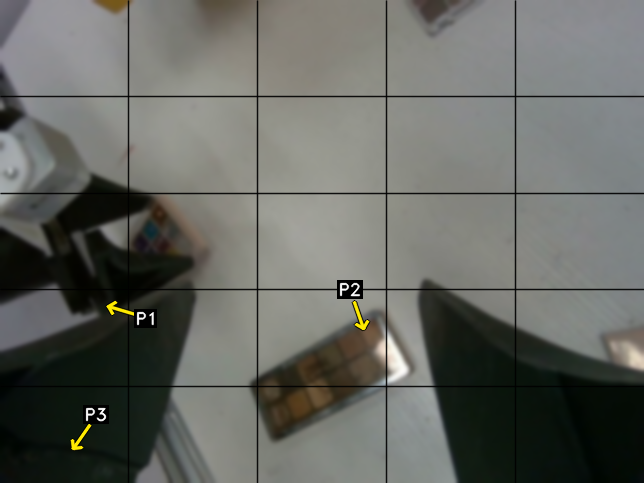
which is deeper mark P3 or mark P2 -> mark P2
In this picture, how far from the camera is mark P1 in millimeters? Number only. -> 268
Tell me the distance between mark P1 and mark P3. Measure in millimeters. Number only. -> 212
